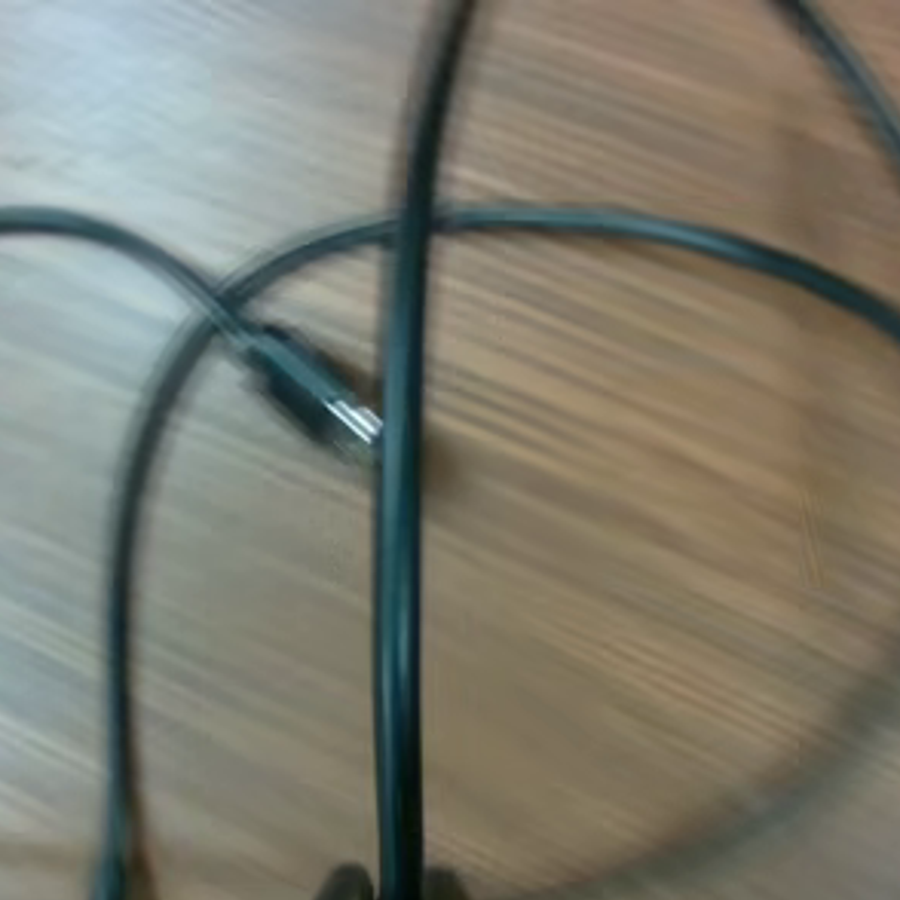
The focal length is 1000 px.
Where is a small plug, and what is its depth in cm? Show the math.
Position in the image: (307, 387)
Edges: (290, 422), (344, 368)
Span in pixels = √((344 - 290)² + (422 - 368)²) = 76 px
Physical span ≈ 1.3 cm
Depth = focal length × physical span / span in pixels = 1000 × 1.3 / 76 = 17.1 cm
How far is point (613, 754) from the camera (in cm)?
16.3
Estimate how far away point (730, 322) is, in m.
0.152
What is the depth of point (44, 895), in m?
0.188
